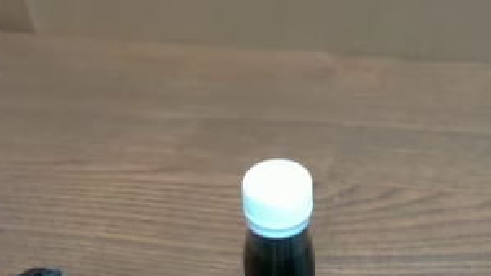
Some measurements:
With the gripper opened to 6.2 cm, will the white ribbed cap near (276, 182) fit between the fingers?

Yes

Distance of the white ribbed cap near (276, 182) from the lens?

The distance between the lens and the white ribbed cap near (276, 182) is 22.1 cm.

